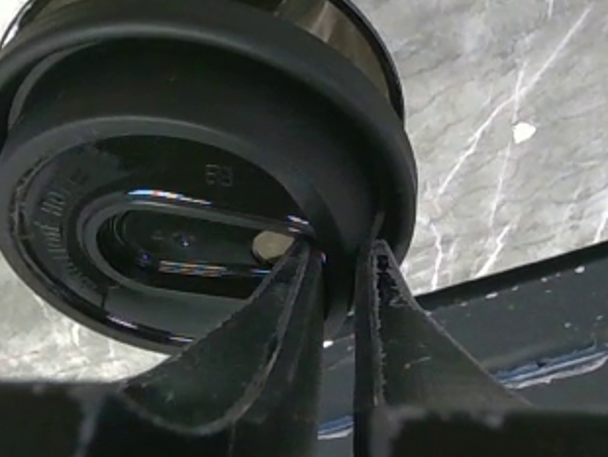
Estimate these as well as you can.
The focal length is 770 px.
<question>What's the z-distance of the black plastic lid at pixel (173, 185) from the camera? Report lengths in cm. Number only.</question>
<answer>14.4</answer>
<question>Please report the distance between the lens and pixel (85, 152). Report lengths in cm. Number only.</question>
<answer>13.9</answer>
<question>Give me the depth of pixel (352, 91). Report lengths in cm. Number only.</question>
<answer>13.7</answer>
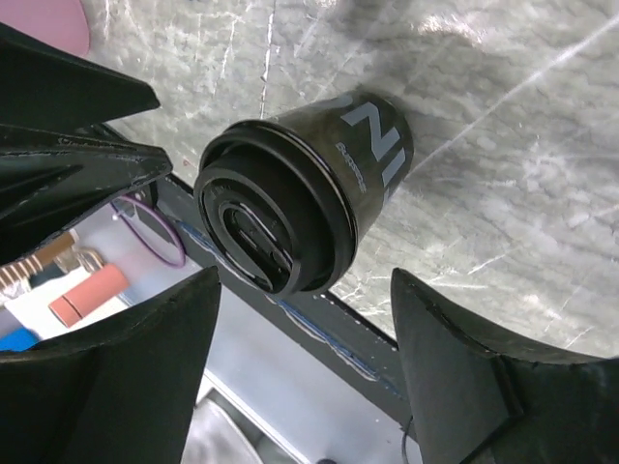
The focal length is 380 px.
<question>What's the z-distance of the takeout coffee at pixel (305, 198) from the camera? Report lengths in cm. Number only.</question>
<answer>15.3</answer>
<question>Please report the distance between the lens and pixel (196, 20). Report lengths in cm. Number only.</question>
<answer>27.9</answer>
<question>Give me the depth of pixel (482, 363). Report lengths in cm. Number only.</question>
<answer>6.6</answer>
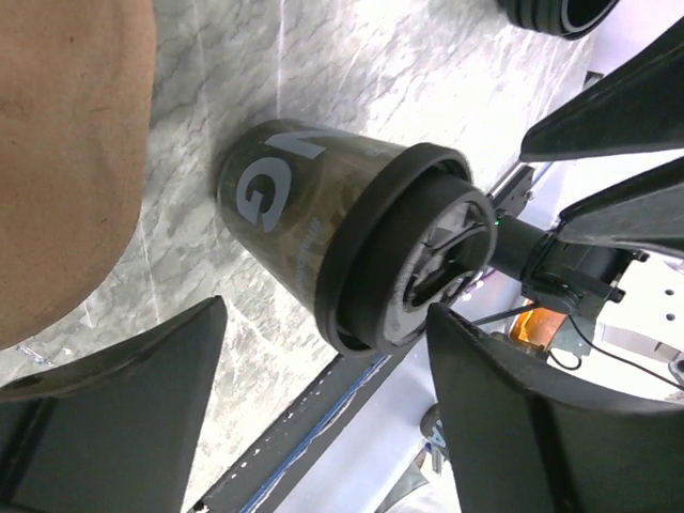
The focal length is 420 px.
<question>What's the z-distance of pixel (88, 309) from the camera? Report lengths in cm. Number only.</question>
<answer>17.8</answer>
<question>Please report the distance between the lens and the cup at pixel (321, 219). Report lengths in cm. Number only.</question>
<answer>14.1</answer>
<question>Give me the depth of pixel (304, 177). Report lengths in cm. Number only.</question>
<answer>15.2</answer>
